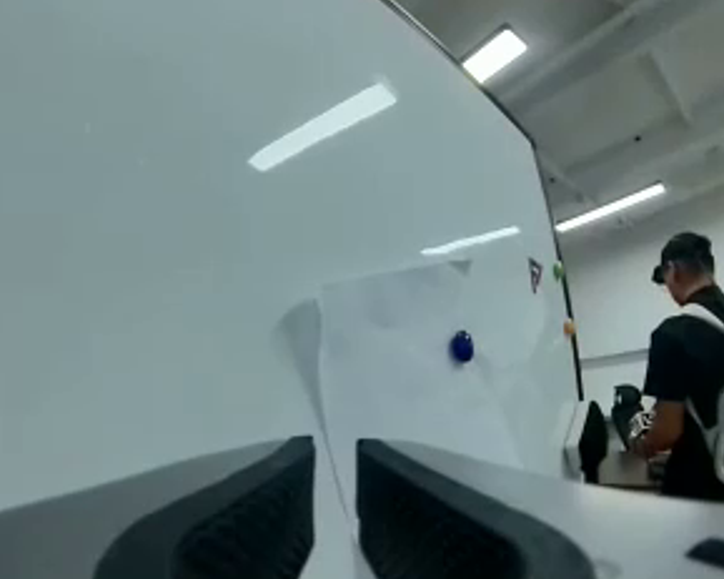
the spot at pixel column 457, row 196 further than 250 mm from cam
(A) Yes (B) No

(A) Yes

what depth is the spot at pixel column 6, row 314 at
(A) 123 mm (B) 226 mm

(A) 123 mm

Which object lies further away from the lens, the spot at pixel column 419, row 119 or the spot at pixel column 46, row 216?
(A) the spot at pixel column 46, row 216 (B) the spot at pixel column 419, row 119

(B) the spot at pixel column 419, row 119

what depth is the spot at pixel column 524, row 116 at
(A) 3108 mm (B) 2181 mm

(A) 3108 mm

